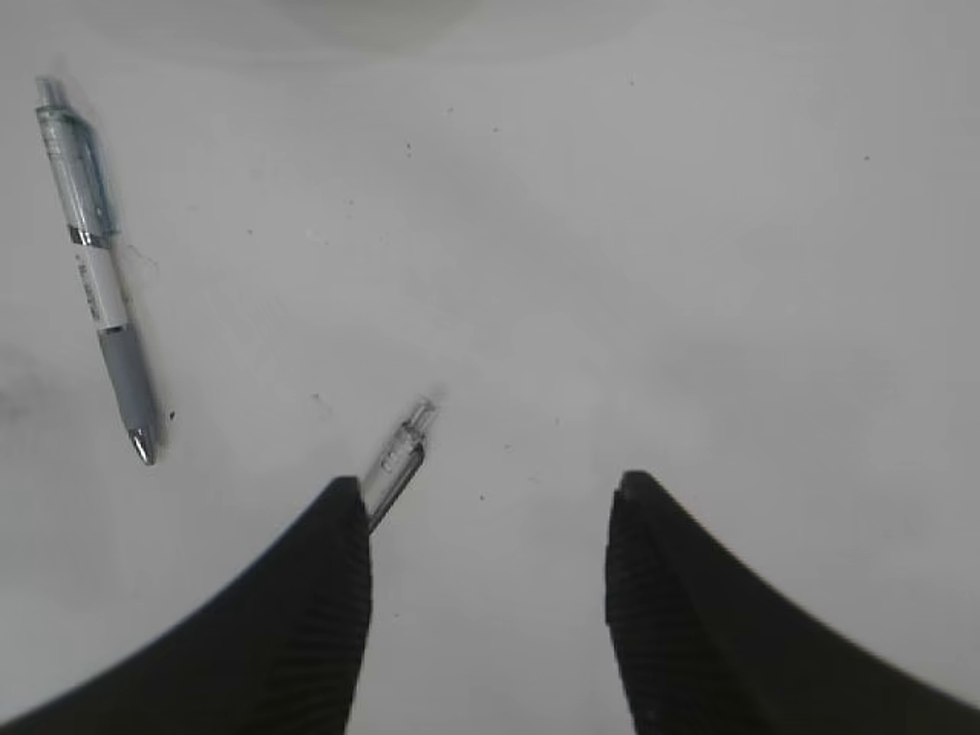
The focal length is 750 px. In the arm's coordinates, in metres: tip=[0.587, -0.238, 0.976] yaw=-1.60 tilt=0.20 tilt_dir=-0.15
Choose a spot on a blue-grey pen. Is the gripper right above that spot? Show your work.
Blue-grey pen: at (66, 133)
Going straight down, the gripper lands at: (465, 297)
Offset right in the image ≈ -0.146 m
Offset up in the image ≈ 0.062 m
Image right, in the arm's axes = (cos(yaw), sin(yaw)) = (cos(-1.60), sin(-1.60)) = (-0.029, -1.000)
Image up, in the arm's axes = (-sin(yaw), cos(yaw)) = (1.000, -0.029)
Move = offset right · image right + offset up · image up = -0.146 · (-0.029, -1.000) + 0.062 · (1.000, -0.029) = (0.066, 0.144) m
Goal = tip + move = (0.587, -0.238) + (0.066, 0.144) = (0.653, -0.094) m
Length of the move = √(0.066² + 0.144²) = 0.158 m
Lined up (within 0.02 m)? 0.158 ≥ 0.02, so no
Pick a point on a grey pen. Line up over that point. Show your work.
Grey pen: at (400, 460)
Going straight down, the gripper lands at: (465, 297)
Offset right in the image ≈ -0.026 m
Offset up in the image ≈ -0.064 m
Image right, in the arm's axes = (cos(yaw), sin(yaw)) = (cos(-1.60), sin(-1.60)) = (-0.029, -1.000)
Image up, in the arm's axes = (-sin(yaw), cos(yaw)) = (1.000, -0.029)
Move = offset right · image right + offset up · image up = -0.026 · (-0.029, -1.000) + (-0.064) · (1.000, -0.029) = (-0.063, 0.028) m
Goal = tip + move = (0.587, -0.238) + (-0.063, 0.028) = (0.524, -0.210) m
Length of the move = √((-0.063)² + 0.028²) = 0.069 m
Lined up already (within 0.02 m)? 0.069 ≥ 0.02, so no
